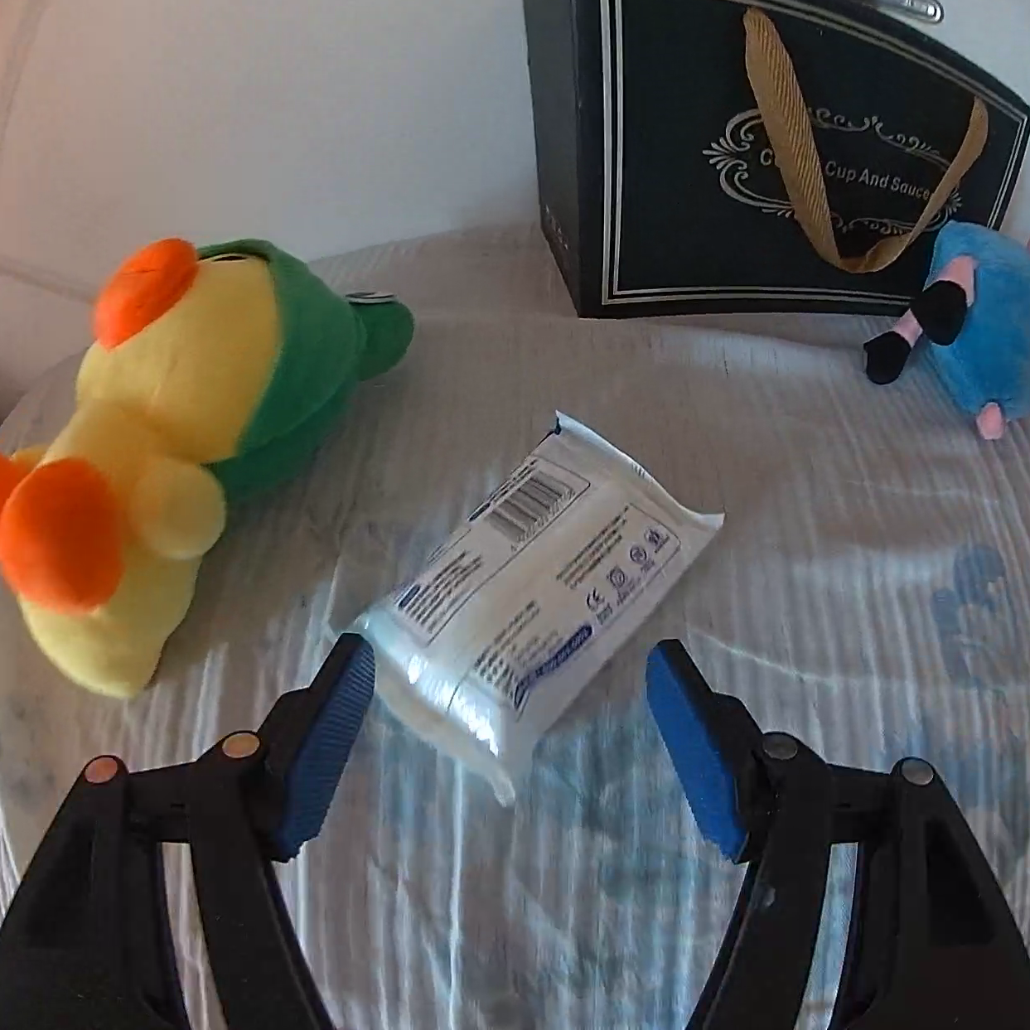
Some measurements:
### In the camera image, which way does the gripper travel when it goes straight from the yellow duck plush over to the white plastic packet near (540, 581): right or left? Answer in JSON.
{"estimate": "right"}

### To back away from the yellow duck plush, should the gripper move toward the right or left side of the image? Answer in JSON.
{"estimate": "right"}

